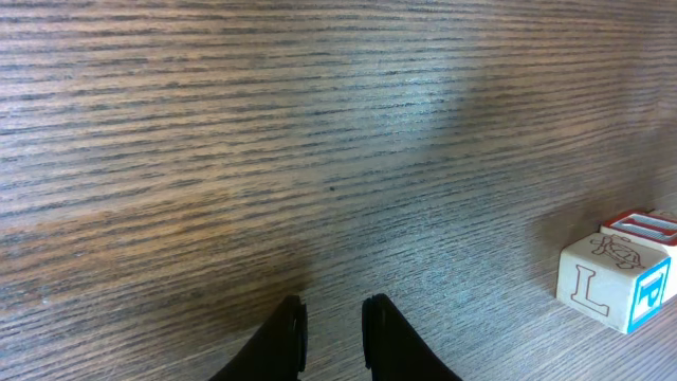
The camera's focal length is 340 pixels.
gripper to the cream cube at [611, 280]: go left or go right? right
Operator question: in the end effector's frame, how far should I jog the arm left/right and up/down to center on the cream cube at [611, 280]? 4.6 inches to the right, 1.0 inches down
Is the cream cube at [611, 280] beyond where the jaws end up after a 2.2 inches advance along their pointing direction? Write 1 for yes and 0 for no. 0
